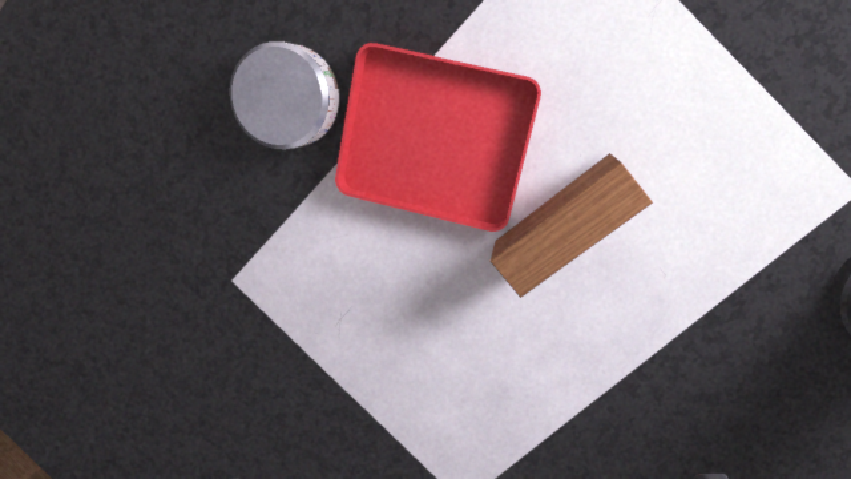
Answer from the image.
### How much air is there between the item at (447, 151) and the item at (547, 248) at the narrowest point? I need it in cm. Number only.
0.7

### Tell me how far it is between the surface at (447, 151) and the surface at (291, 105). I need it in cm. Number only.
13.1

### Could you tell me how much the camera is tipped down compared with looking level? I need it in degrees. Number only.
73

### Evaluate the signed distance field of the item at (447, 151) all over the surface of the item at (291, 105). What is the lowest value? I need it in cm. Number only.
1.3

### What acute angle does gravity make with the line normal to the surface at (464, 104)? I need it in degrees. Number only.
0

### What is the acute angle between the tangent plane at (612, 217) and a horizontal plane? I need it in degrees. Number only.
0

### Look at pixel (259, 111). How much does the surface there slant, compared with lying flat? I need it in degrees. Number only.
0

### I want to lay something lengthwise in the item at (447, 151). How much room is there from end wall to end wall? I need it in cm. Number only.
14.4

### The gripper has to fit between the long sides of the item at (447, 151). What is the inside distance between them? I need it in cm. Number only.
12.0

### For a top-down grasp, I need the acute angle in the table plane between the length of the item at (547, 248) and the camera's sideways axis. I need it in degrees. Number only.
40

